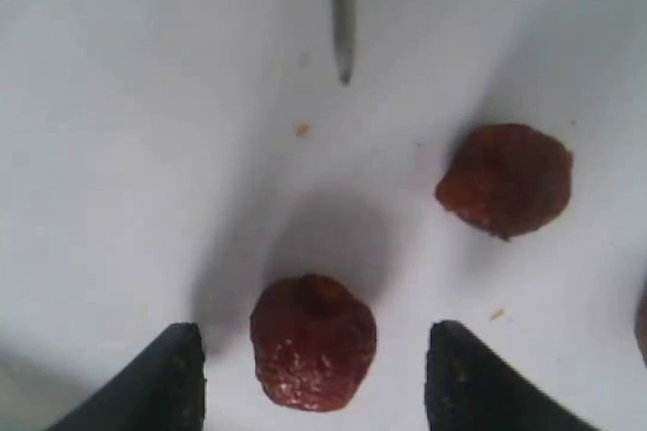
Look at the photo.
Prompt: fingertips—the tray seen at x=113, y=121 distance, in centimeters? Digits only.
Response: 6.4

